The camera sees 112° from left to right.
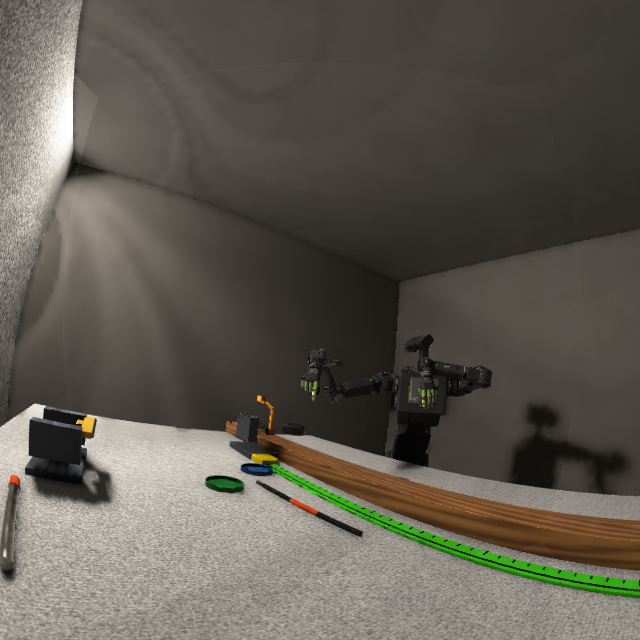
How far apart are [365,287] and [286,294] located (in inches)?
34.93

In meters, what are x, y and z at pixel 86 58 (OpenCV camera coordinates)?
(-1.051, -1.178, 0.867)

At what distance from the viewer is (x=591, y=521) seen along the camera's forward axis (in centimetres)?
40.6

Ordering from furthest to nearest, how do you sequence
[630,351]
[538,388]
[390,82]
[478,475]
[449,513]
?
[478,475], [538,388], [630,351], [390,82], [449,513]

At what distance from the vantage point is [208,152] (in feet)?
5.399

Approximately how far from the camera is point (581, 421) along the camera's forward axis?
5.514ft

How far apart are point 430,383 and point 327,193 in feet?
4.337

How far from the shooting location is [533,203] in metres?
1.663

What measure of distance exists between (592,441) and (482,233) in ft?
5.587

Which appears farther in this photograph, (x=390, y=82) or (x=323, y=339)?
(x=323, y=339)

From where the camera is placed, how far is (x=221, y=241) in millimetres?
2289

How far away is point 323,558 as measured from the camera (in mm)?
466

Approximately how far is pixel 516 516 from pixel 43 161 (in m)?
2.257

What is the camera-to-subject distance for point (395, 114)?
1259mm

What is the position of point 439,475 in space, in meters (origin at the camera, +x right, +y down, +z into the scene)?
(0.469, 0.610, 1.130)

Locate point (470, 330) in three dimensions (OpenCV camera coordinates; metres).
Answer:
(1.297, 0.090, 2.625)

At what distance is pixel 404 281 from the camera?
133.14 inches

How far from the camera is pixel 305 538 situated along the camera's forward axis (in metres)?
0.543

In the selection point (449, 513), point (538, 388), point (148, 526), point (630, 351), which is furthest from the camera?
point (538, 388)

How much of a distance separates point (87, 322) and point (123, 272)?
0.401 m

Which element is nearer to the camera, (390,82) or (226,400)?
(390,82)

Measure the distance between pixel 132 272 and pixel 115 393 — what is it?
785 millimetres
